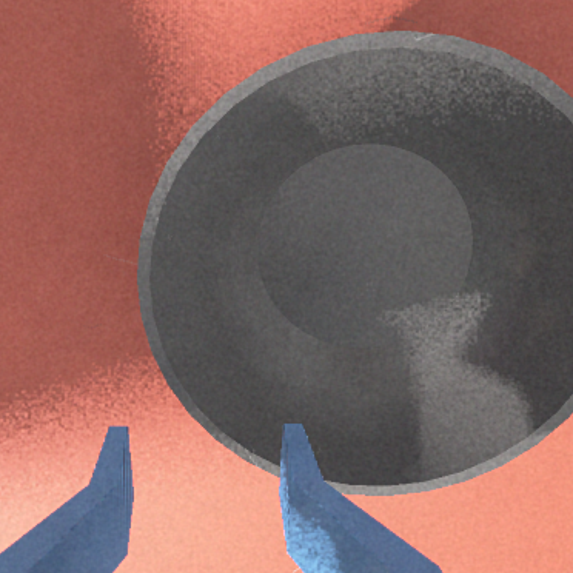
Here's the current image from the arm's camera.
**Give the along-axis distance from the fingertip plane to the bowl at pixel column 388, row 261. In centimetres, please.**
4.8 centimetres.

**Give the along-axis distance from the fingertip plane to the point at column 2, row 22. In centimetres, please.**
7.7 centimetres.

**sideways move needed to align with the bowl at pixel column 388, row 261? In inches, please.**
Roughly 2.0 inches right for the bowl at pixel column 388, row 261.

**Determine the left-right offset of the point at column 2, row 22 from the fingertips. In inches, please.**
Maybe 2.1 inches left.

